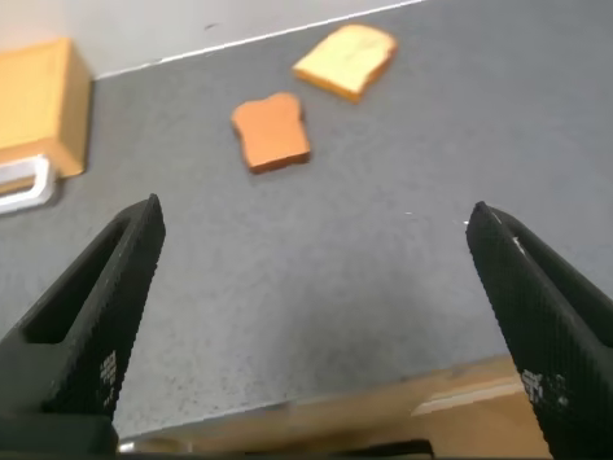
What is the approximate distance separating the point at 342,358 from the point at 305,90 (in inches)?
15.05

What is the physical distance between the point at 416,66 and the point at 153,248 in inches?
23.13

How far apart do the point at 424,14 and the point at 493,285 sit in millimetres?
670

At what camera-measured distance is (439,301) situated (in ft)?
1.442

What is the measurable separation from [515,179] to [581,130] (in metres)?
0.115

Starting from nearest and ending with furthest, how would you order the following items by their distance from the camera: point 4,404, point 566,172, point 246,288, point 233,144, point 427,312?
1. point 4,404
2. point 427,312
3. point 246,288
4. point 566,172
5. point 233,144

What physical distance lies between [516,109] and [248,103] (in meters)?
0.352

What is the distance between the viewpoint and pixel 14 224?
538 mm

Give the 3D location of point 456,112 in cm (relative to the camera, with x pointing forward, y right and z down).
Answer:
(56.4, 19.7, -15.5)

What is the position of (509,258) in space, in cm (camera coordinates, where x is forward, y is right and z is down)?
(10.5, 4.9, 0.7)

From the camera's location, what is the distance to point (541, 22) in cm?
63.3

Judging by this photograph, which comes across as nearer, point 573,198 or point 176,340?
point 176,340

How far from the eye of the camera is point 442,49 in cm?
62.6

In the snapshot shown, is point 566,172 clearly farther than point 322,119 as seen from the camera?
No

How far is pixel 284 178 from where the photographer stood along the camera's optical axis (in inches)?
21.03

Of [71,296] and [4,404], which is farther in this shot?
[71,296]

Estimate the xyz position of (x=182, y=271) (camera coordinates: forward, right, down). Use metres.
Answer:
(0.482, -0.145, 0.048)

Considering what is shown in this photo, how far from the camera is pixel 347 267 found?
46.6 centimetres

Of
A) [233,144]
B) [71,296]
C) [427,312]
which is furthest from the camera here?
[233,144]

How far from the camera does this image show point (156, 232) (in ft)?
0.382

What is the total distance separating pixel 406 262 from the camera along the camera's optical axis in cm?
46.4

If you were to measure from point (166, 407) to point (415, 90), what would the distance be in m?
0.503

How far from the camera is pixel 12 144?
1.634ft
